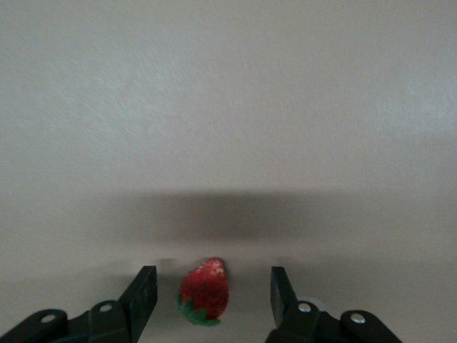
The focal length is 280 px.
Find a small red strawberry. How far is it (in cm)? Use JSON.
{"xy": [202, 298], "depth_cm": 15.6}
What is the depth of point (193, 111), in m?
0.170
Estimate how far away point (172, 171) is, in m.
0.170
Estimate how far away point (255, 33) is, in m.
0.171
